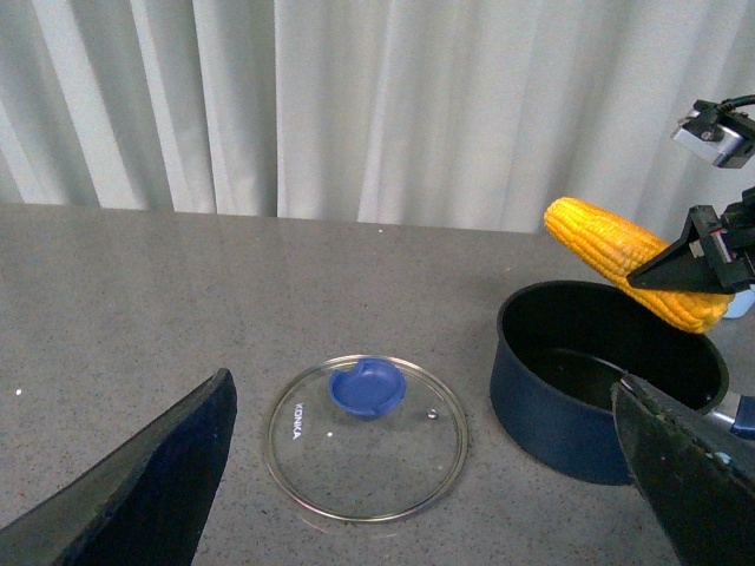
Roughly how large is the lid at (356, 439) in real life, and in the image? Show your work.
True span ≈ 16.5 cm
Endpoints: (264, 439), (468, 439)
Span in pixels = 468 - 264 = 204 px
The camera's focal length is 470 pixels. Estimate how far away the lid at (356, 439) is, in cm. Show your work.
Distance from the camera = focal length · true span / span in pixels = 470 · 16.5 / 204 = 38.0 cm
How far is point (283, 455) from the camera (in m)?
0.368
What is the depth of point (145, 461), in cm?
7.1
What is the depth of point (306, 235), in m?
0.719
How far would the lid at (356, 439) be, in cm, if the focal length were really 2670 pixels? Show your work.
Distance from the camera = focal length · true span / span in pixels = 2670 · 16.5 / 204 = 216.0 cm
